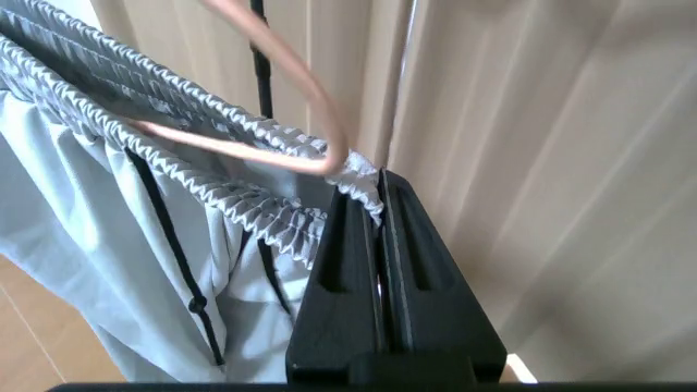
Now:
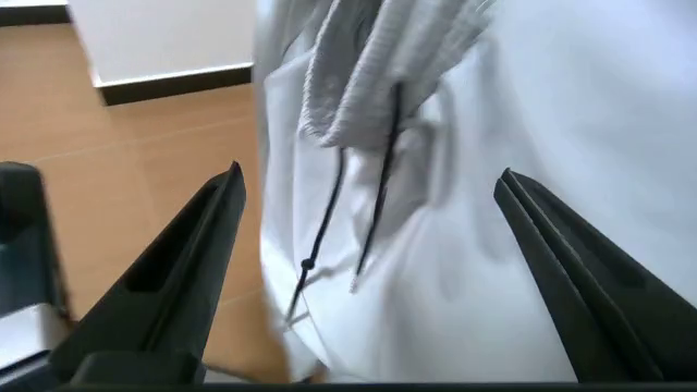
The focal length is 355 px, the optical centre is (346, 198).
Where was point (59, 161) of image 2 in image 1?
out of view
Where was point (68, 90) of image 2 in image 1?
out of view
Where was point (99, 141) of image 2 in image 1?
out of view
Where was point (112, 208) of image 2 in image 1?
out of view
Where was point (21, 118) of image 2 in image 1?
out of view
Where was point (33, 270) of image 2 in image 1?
out of view
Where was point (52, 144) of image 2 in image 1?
out of view
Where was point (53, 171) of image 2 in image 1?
out of view
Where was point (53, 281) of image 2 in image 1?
out of view
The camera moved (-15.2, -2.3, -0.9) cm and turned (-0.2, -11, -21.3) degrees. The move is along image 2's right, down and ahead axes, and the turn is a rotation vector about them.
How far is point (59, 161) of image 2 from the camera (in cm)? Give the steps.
Match in image 1: out of view, so can't triangulate
Depth by eye ≈ 132.2 cm
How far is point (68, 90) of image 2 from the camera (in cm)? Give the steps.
Match in image 1: out of view, so can't triangulate
Depth by eye ≈ 155.9 cm
